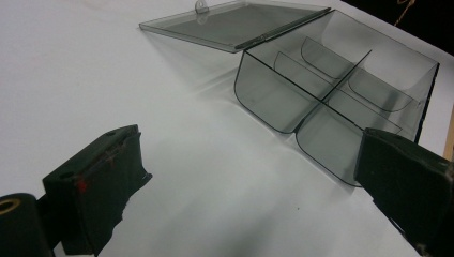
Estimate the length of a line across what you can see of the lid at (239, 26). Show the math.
Actual size: about 15.4 cm
Edges: (140, 26), (298, 26)
Size in the image = 298 - 140 = 158 px
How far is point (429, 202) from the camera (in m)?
0.062
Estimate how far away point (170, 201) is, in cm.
12.9
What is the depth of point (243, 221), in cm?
13.0
